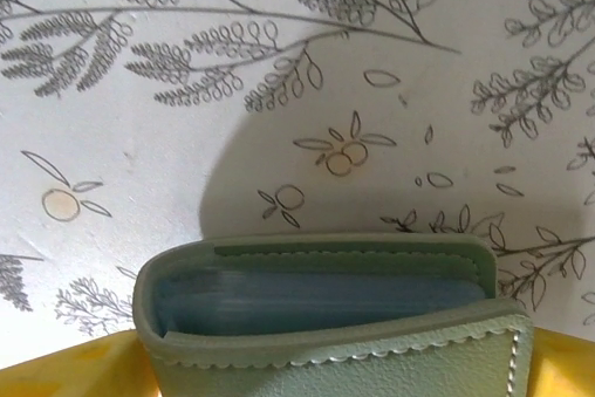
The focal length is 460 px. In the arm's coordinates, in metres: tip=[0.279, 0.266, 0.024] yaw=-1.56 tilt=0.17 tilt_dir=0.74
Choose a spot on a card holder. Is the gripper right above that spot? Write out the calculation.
Card holder: at (330, 376)
Going straight down, the gripper lands at: (327, 350)
Offset right in the image ≈ 0.003 m
Offset up in the image ≈ 0.010 m, after correcting for the viewing angle (in raw pixels, the point is below the landing spot)
Image right, in the arm's axes = (cos(yaw), sin(yaw)) = (cos(-1.56), sin(-1.56)) = (0.011, -1.000)
Image up, in the arm's axes = (-sin(yaw), cos(yaw)) = (1.000, 0.011)
Move = offset right * image right + offset up * image up = 0.003 * (0.011, -1.000) + 0.010 * (1.000, 0.011) = (0.010, -0.003) m
Goal = tip + move = (0.279, 0.266) + (0.010, -0.003) = (0.289, 0.263) m
Distance to move = sqrt(0.010^2 + (-0.003)^2) = 0.010 m
Lined up (within 0.02 m)? 0.010 < 0.02, so yes
